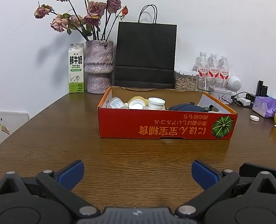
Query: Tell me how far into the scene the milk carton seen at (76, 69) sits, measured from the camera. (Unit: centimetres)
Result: 73.1 centimetres
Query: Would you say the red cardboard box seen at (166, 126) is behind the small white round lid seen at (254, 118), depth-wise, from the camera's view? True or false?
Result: false
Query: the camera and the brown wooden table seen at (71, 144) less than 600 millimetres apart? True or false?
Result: true
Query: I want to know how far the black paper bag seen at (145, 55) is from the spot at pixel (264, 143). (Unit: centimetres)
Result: 56.5 centimetres
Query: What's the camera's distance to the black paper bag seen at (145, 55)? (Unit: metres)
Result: 0.699 metres
